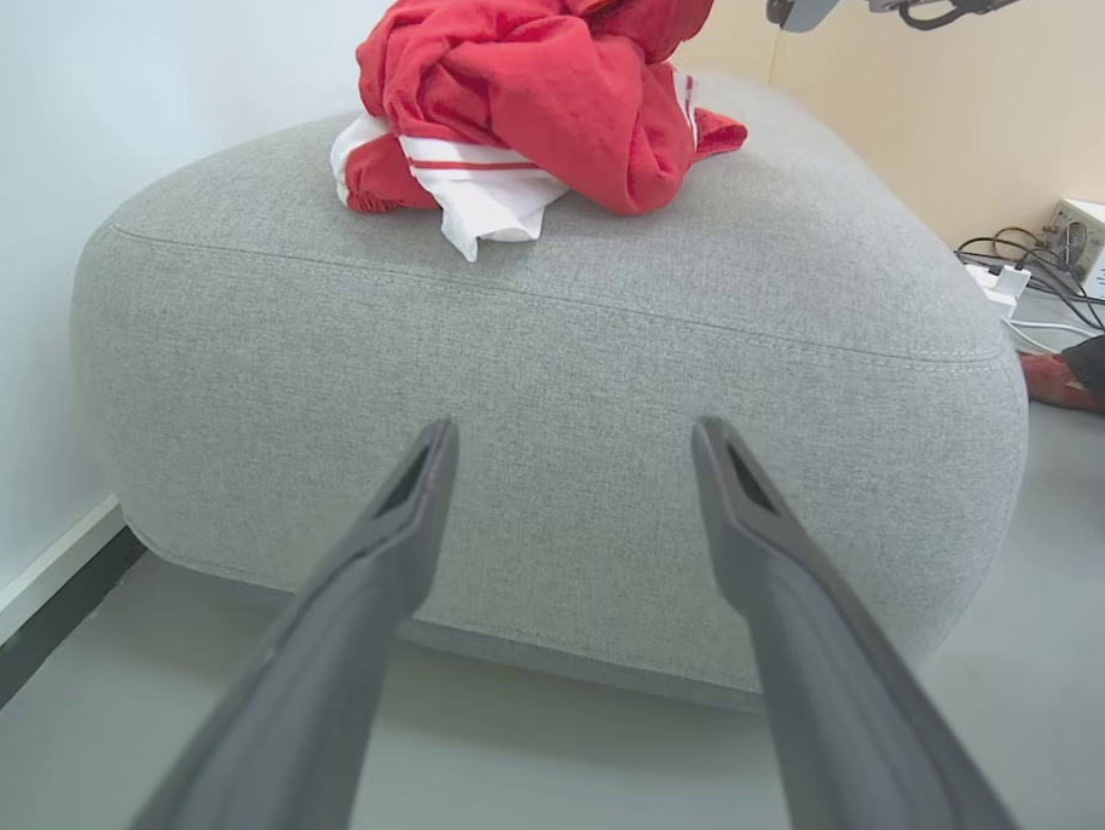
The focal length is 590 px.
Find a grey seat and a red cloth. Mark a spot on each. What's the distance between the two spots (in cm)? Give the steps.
Grey seat: at (290, 326), depth ≈ 29.0 cm
Red cloth: at (510, 59), depth ≈ 27.2 cm
Gap across the image ≈ 16.4 cm
Depth gap = 29.0 − 27.2 = 1.8 cm
Distance = √(gap across the image² + depth gap²) = √(16.4² + 1.8²) = 16.5 cm
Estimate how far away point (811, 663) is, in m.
0.068
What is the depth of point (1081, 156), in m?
1.190
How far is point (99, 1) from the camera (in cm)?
38.0
